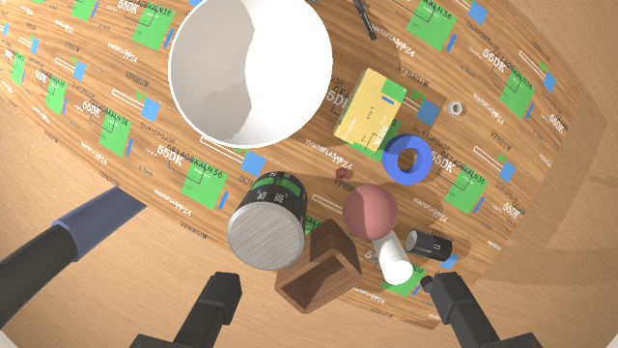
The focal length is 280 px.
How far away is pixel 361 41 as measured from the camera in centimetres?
29.9

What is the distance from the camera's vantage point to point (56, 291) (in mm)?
1296

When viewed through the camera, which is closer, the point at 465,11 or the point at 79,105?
the point at 465,11

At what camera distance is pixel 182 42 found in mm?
257

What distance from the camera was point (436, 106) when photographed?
0.318 metres

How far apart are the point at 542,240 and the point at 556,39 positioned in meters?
1.006

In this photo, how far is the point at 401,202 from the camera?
353 mm

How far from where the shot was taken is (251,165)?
1.129 feet

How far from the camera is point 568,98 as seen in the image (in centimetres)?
30.1

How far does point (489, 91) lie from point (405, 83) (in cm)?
12.5

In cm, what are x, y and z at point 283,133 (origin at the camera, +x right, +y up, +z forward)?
(-2.6, 4.0, 27.8)

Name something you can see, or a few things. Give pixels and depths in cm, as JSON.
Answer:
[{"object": "ball", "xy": [370, 212], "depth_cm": 29.0}, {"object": "cylinder", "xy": [393, 259], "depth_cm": 29.2}, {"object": "nut", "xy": [341, 177], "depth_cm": 34.0}, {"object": "bin", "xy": [323, 275], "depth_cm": 35.7}, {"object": "can", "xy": [269, 222], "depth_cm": 24.4}, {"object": "bowl", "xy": [249, 70], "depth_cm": 30.8}]

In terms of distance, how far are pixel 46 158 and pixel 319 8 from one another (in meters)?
1.589

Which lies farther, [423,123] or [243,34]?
[423,123]

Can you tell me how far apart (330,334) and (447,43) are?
135.6cm

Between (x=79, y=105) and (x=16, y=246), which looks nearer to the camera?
(x=79, y=105)

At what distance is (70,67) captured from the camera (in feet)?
1.003

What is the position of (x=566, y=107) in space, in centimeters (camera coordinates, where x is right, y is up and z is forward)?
(41.5, 10.7, 30.5)
